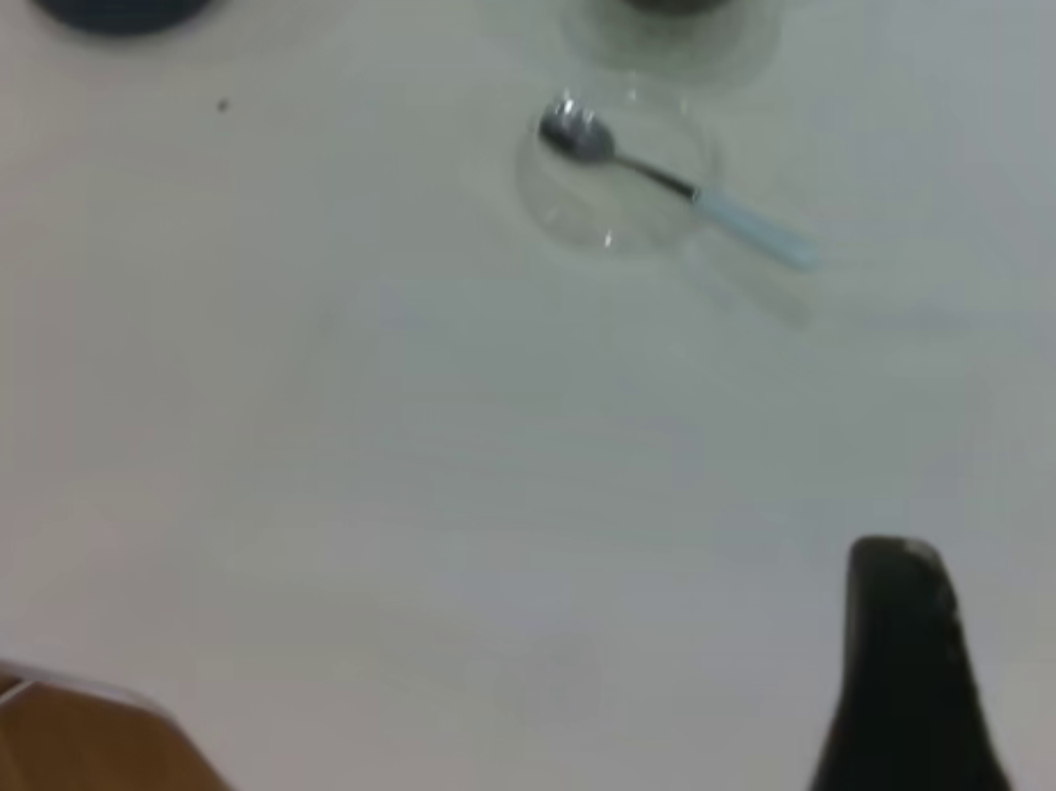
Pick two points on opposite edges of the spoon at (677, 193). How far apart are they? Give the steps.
Actual span ≈ 13.1 cm
Opposite edges: (543, 112), (803, 269)
Apparent span = sqrt((803 - 543)^2 + (269 - 112)^2) = 304 px
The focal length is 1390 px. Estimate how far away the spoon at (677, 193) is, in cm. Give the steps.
Distance = focal length * actual span / apparent span = 1390 * 13.1 / 304 = 59.9 cm
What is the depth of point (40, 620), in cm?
46.1
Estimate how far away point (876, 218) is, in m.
0.577
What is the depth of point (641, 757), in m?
0.448
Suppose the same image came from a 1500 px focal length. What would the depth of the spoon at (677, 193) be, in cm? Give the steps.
Distance = focal length * actual span / apparent span = 1500 * 13.1 / 304 = 64.6 cm
